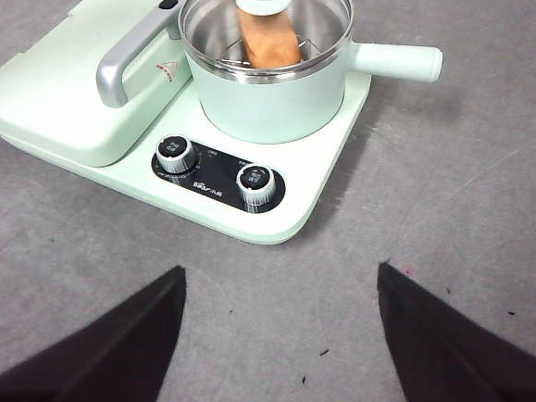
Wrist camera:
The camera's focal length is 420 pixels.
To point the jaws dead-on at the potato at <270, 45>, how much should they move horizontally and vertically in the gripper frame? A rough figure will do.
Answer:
Left: 9 millimetres and up: 47 millimetres.
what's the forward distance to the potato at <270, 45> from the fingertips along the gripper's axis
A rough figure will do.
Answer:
Roughly 293 millimetres.
